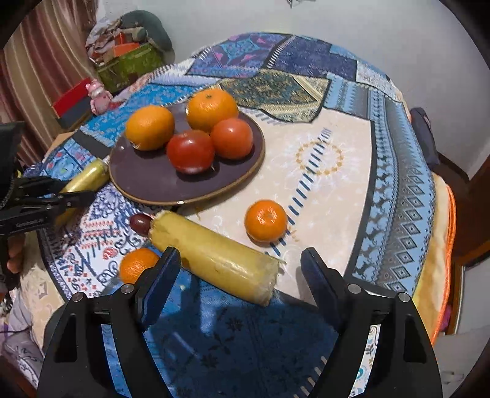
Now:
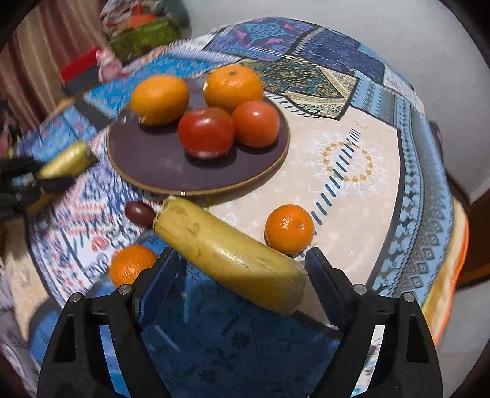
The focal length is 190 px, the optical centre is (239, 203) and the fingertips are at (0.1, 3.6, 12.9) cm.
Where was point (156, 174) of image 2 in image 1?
[153, 190]
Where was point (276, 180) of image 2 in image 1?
[254, 183]
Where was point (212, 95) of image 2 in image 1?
[193, 119]
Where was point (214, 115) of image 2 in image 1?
[195, 136]
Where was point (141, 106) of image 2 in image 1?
[135, 135]
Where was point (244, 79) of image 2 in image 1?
[219, 100]
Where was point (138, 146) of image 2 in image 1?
[135, 169]
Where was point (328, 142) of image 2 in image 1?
[300, 143]
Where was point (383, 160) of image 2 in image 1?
[354, 151]
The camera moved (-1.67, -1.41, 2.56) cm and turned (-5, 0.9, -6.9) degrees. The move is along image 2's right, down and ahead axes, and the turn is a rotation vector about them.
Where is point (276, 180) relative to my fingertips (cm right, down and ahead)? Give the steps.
Same point in image 1: (254, 183)
Lens distortion: small
Without the rotation = (254, 183) rotated by (5, -0.9, 6.9) degrees = (255, 168)
Disparity in x = 255 - 276 = -21 px
Pixels from centre = 255 - 239 = 16 px
Depth = (focal length * move right - pixels from centre * move ahead) / disparity = (190 * (-1.67) - 16 * 2.56) / (-21) = (-317.3 - 40.96) / (-21) = -358.26 / (-21) = 17.1 cm
Right of the camera = (x - centre x) * depth / focal length = (276 - 239) * 17.1 / 190 = 3.3 cm
Down from the camera = (y - centre y) * depth / focal length = (180 - 203) * 17.1 / 190 = -2.1 cm
Offset = (right, down, depth) - fingertips = (3.3, -2.1, 17.1) - (0.1, 3.6, 12.9) = (3.2, -5.7, 4.2) cm
Would closing now pinch that exact spot? no
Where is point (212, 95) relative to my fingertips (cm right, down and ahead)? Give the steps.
Same point in image 1: (193, 119)
Lens distortion: too large to triangulate
Depth by eye ~ 17.4 cm
Right of the camera ~ -2.8 cm
Down from the camera ~ -11.2 cm
Offset = (right, down, depth) - fingertips = (-2.8, -11.2, 17.4) - (0.1, 3.6, 12.9) = (-2.9, -14.8, 4.5) cm
Would closing now pinch that exact spot? no
